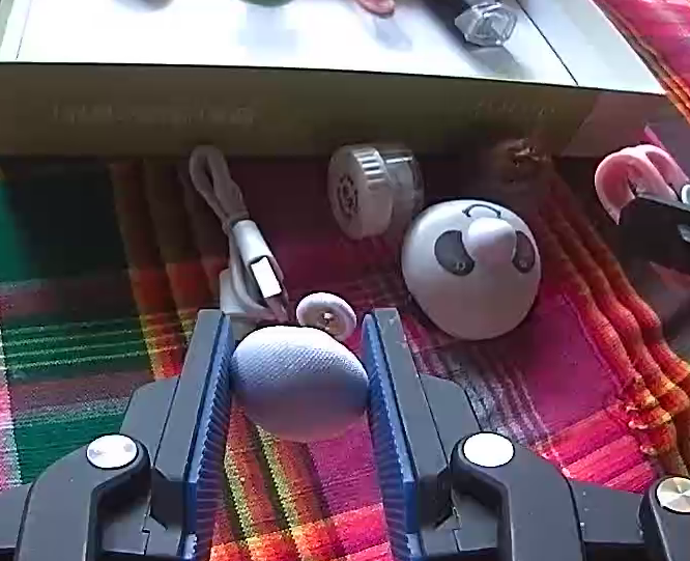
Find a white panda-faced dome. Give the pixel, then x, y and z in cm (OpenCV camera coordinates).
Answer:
(470, 265), at (3.4, -0.3, 17.2)

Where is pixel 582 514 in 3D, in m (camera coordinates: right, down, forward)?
(0.032, 0.032, 0.077)

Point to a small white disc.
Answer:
(325,317)

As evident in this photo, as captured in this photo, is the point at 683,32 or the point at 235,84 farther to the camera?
the point at 683,32

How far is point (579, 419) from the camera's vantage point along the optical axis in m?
0.175

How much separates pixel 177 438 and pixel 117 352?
7.5 cm

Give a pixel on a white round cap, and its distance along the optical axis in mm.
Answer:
(372, 188), 172 mm

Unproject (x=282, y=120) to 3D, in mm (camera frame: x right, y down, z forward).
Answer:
(-19, -47, 186)

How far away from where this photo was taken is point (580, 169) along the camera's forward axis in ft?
0.781

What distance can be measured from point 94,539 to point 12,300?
4.16 inches

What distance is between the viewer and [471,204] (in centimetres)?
18.1

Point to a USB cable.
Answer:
[246, 250]

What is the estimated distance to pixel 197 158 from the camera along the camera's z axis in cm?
18.1

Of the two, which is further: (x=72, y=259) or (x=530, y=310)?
(x=530, y=310)

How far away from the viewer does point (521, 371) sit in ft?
0.588

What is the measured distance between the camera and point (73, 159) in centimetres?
18.1

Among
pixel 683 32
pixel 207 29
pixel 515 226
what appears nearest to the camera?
pixel 515 226

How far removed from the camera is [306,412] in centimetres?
11.2

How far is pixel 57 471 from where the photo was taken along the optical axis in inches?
2.98

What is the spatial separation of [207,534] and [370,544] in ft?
0.232

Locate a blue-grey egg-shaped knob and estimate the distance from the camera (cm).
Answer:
[299,385], 10.9 cm

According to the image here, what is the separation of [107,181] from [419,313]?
0.326 feet
